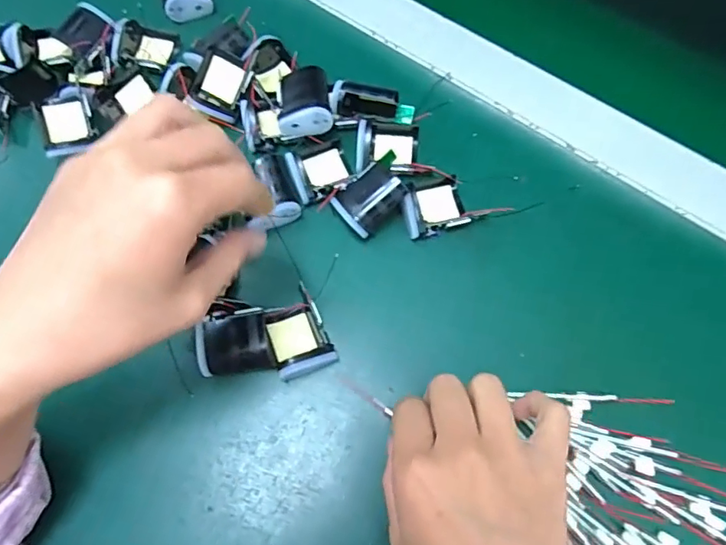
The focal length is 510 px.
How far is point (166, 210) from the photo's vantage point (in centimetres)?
16.7

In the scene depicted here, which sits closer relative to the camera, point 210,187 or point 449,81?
point 210,187

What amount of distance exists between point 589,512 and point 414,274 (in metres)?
0.163

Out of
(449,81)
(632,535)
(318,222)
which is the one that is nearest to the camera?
(632,535)

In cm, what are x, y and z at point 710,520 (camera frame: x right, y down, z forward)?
(17.9, 12.8, 28.0)

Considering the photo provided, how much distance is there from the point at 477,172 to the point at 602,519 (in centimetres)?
21.7

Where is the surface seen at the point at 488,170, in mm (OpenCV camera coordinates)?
(85, -70, 356)

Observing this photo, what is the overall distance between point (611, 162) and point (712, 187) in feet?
0.209

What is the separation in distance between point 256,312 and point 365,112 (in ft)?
0.538

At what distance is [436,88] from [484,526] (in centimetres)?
28.0

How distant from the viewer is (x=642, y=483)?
0.287 metres

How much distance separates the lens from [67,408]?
27.9 centimetres

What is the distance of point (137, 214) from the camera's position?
0.545ft

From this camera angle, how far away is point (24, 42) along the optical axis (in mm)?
365

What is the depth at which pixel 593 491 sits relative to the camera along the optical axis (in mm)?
286

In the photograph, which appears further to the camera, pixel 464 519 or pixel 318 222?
pixel 318 222

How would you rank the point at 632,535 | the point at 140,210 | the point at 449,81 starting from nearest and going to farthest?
the point at 140,210 → the point at 632,535 → the point at 449,81

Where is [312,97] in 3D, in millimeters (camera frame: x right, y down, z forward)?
(-34, -116, 335)

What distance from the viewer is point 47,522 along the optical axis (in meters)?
0.270

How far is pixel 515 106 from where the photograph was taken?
370 millimetres

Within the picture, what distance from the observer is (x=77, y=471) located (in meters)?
0.280

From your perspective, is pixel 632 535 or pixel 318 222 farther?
pixel 318 222

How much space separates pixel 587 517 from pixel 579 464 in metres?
0.026
